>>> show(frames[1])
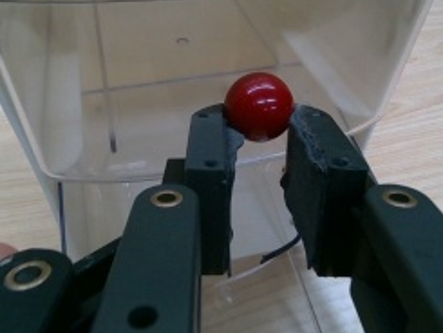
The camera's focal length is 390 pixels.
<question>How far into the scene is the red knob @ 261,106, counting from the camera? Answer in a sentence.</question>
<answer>The z-distance from the camera to the red knob @ 261,106 is 10.3 cm.</answer>
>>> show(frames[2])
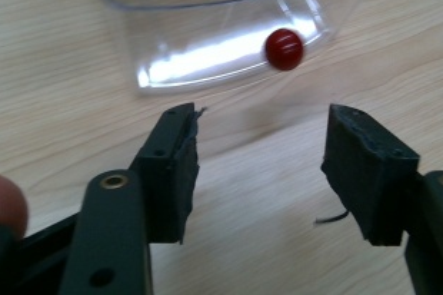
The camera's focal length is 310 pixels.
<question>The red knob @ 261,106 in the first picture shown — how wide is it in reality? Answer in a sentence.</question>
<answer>The red knob @ 261,106 in the first picture shown has a width of 1.9 cm.</answer>
